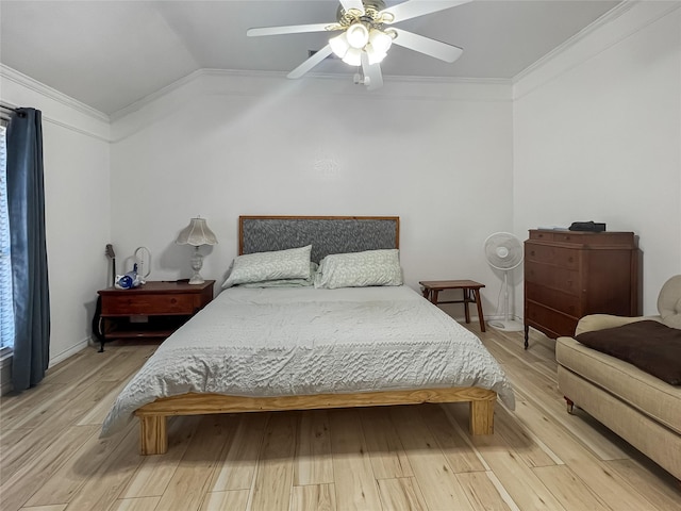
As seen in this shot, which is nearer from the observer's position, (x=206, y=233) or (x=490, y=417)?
(x=490, y=417)

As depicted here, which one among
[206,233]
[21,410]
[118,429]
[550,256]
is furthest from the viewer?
[206,233]

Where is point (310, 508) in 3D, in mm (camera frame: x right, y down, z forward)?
(-123, 1028, 1557)

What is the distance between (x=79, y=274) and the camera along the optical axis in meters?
3.48

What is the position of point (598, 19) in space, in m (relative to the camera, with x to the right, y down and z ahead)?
(2.02, -1.84, 2.99)

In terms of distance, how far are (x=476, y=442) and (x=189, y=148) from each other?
368 cm

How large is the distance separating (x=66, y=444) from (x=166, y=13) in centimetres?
291

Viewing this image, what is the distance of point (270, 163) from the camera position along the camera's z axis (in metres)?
4.06

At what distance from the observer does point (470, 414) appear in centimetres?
208

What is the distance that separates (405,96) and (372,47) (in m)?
2.11

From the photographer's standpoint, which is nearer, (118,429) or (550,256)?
(118,429)

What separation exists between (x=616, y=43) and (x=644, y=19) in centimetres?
25

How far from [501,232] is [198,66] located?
3.59m

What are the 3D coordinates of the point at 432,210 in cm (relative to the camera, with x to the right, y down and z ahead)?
(102, -50, 426)

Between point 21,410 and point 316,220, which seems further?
point 316,220

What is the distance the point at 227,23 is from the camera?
9.98 feet

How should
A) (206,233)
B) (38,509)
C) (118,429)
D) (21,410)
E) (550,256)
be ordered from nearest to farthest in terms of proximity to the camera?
1. (38,509)
2. (118,429)
3. (21,410)
4. (550,256)
5. (206,233)

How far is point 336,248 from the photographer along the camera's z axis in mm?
4082

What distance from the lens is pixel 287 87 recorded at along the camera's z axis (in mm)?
4043

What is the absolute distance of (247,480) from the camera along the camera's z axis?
1.74 m

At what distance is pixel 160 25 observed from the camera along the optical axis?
2.95 m

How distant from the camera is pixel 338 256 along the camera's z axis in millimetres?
3795

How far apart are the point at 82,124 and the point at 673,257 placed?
4773mm
